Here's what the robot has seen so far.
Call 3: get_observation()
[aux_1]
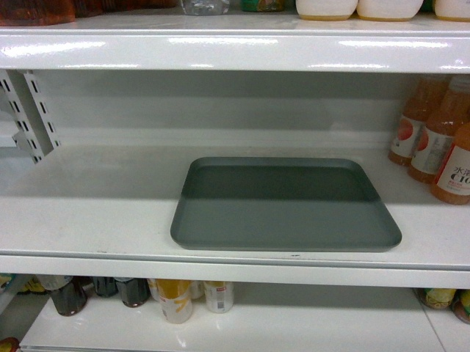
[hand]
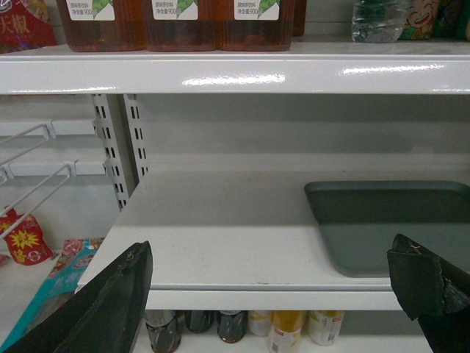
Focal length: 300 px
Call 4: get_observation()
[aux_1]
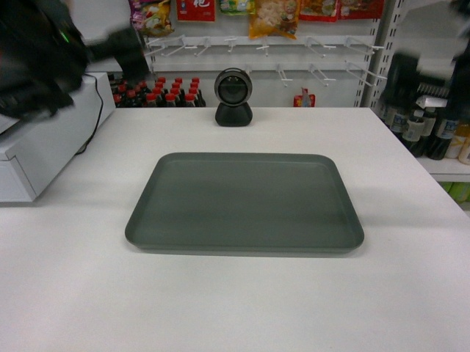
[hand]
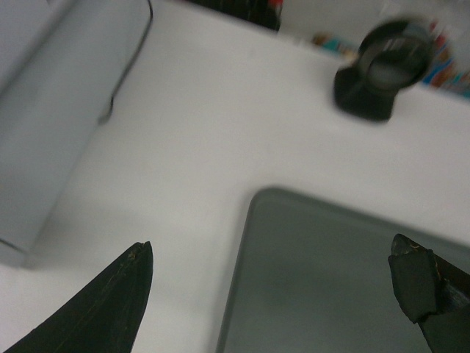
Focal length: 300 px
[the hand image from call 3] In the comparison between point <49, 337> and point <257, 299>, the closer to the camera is point <49, 337>.
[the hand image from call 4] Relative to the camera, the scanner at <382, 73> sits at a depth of 381 millimetres.
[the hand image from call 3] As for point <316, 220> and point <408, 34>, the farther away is point <316, 220>.
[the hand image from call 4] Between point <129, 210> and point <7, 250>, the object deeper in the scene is point <129, 210>.
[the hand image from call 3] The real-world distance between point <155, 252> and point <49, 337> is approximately 423 millimetres.
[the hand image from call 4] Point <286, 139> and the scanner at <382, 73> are 148 millimetres apart.
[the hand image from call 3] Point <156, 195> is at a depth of 606 millimetres.
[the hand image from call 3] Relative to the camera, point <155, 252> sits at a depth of 466 millimetres.
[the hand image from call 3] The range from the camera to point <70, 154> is 660 millimetres.
